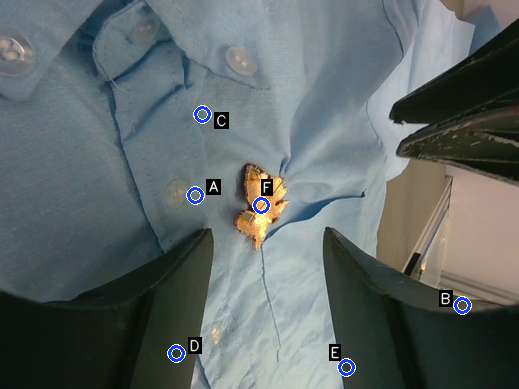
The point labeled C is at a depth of 5.0 inches.
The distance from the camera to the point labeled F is 6.7 inches.
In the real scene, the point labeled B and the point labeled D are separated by 3.1 inches, point to point.
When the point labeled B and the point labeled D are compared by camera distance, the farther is the point labeled D.
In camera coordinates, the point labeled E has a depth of 4.0 inches.
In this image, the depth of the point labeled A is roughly 5.3 inches.
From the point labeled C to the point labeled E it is 4.1 inches.
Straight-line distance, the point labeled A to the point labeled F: 1.8 inches.
